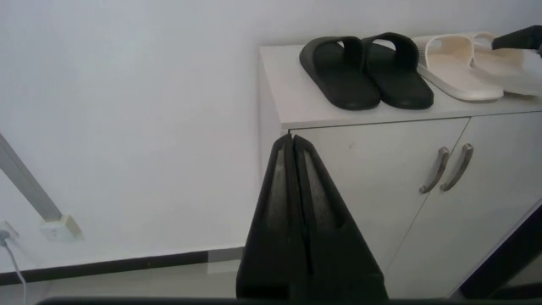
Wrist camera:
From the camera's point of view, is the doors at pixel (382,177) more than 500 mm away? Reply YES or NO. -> NO.
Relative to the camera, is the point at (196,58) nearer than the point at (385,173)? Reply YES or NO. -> NO.
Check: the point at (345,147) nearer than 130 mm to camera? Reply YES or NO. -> NO.
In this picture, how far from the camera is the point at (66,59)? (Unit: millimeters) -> Approx. 465 mm.
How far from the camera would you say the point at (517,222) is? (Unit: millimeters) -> Approx. 499 mm.
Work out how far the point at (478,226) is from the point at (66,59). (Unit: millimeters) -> Approx. 778 mm.
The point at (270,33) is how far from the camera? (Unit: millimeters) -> Approx. 485 mm.
